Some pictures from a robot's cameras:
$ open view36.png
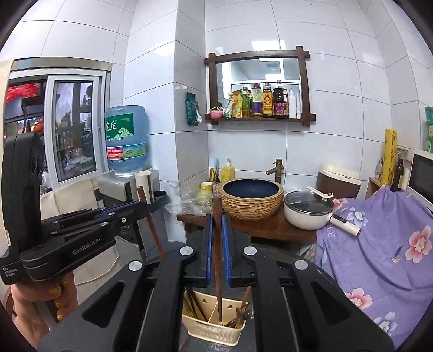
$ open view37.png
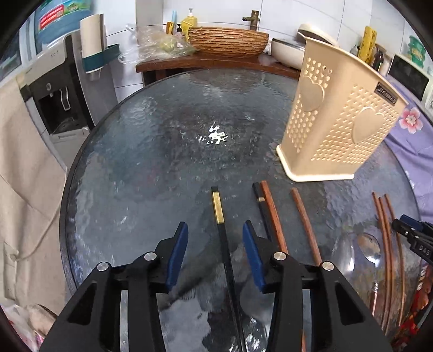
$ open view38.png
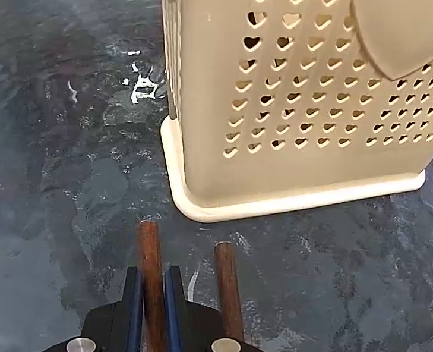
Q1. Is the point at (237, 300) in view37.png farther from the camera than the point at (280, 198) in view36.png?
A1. no

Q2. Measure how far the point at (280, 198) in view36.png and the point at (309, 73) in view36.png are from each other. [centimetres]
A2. 87.7 centimeters

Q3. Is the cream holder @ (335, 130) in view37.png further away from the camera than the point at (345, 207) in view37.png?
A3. no

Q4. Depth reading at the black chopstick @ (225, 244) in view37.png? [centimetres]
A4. 14.2 centimeters

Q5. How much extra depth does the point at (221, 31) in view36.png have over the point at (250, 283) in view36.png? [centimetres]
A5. 92.1 centimeters

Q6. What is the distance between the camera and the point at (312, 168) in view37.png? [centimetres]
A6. 17.5 centimeters

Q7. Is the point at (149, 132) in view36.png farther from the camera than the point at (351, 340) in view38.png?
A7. yes

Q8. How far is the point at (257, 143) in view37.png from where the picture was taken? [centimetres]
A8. 22.6 centimeters

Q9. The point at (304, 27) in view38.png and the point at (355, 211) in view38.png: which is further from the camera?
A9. the point at (355, 211) in view38.png

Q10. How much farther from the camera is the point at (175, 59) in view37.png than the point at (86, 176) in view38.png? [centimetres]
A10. 37.3 centimeters

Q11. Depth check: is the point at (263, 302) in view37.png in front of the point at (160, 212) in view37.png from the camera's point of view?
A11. yes

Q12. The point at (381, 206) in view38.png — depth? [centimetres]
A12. 16.5 centimeters

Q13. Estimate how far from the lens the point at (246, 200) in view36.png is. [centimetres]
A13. 81.2 centimeters

